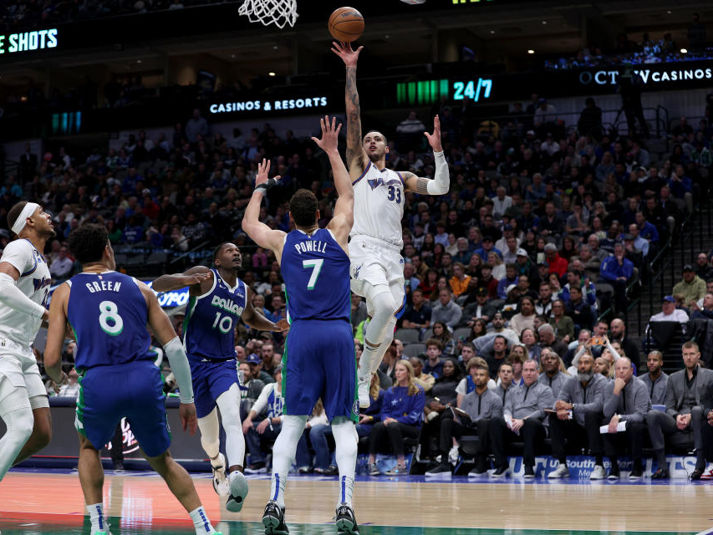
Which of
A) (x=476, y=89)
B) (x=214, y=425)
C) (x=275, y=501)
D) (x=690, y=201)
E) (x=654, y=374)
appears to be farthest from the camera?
(x=476, y=89)

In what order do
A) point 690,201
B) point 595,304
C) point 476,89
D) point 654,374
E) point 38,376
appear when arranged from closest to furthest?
point 38,376, point 654,374, point 595,304, point 690,201, point 476,89

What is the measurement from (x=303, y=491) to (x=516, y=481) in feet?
9.14

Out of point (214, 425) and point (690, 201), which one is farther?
point (690, 201)

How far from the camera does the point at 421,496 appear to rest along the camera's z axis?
10194 millimetres

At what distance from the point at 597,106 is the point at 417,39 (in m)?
8.44

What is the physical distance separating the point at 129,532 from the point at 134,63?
30904 mm

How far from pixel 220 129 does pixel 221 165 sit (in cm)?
425

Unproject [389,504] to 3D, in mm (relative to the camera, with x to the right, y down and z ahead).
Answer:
(321, 2272, 9351)

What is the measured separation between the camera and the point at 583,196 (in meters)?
19.9

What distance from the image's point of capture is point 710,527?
7170 mm

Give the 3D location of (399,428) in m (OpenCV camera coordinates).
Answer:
(0.60, 2.20, 13.36)

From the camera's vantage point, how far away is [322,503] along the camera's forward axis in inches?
375

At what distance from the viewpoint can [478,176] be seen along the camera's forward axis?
22.2 metres

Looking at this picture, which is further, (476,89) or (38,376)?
(476,89)

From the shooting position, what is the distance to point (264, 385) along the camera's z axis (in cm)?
1480

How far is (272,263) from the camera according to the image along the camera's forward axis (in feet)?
71.1

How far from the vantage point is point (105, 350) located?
5.79 meters

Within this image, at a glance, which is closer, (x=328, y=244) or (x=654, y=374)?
(x=328, y=244)

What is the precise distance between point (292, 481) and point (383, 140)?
5.37 m

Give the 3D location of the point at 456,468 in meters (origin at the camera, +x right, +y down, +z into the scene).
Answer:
(1.37, 2.74, 13.29)

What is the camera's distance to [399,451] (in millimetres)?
13366

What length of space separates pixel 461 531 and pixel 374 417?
656 centimetres
